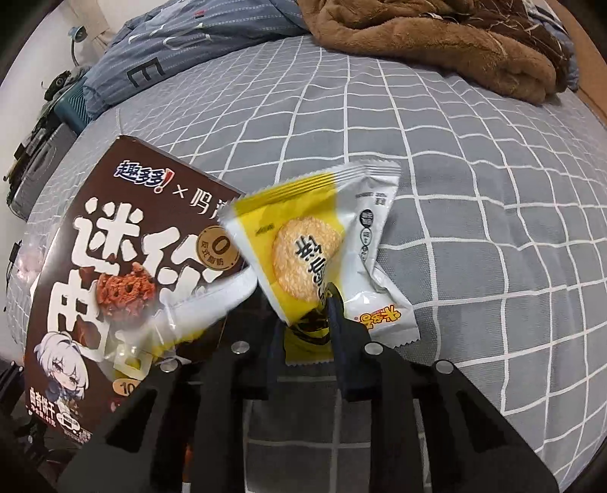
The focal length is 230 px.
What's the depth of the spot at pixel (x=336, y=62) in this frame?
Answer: Approx. 11.5 inches
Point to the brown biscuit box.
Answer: (x=114, y=273)
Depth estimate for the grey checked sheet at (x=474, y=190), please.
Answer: Approx. 5.3 inches
